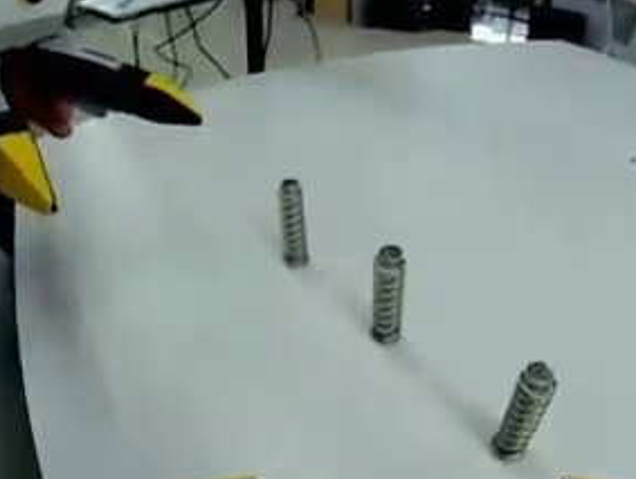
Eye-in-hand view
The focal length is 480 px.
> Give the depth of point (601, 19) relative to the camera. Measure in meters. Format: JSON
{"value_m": 2.921}
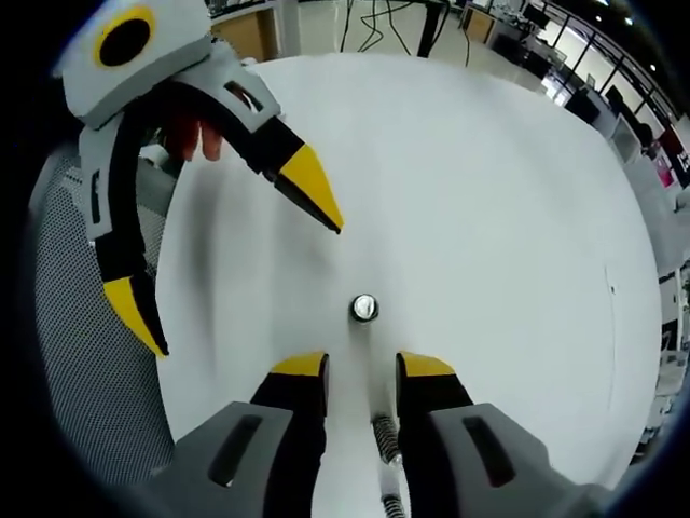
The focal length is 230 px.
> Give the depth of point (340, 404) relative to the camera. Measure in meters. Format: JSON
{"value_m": 0.139}
